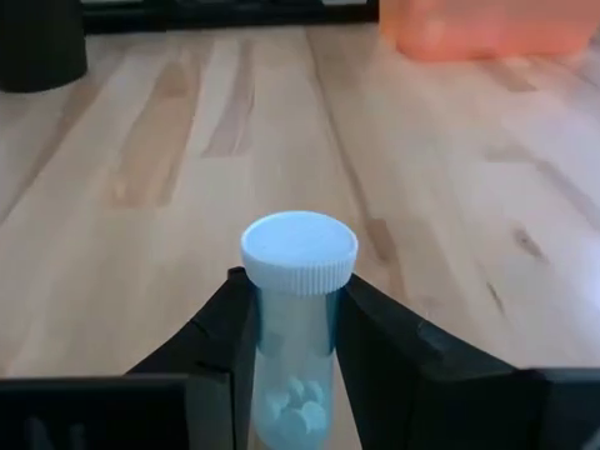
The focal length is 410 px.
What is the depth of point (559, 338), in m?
0.148
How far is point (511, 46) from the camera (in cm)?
36.1
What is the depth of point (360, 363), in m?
0.082
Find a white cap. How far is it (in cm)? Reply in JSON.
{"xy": [298, 243], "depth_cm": 9.0}
